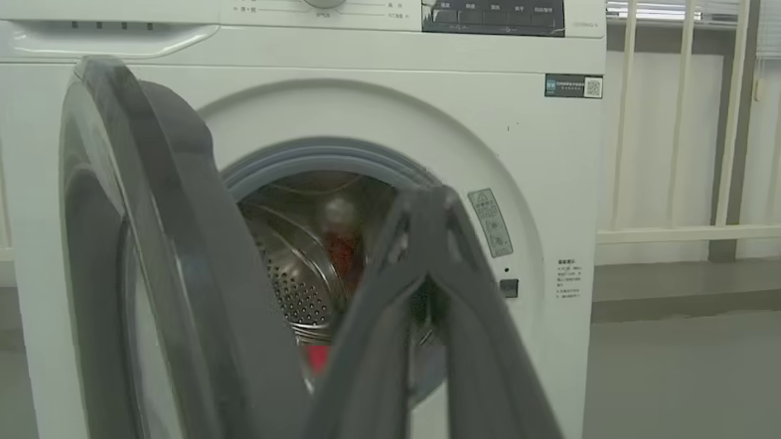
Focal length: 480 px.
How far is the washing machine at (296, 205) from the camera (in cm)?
48.2
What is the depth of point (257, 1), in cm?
45.6
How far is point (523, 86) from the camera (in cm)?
50.2
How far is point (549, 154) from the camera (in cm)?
51.7
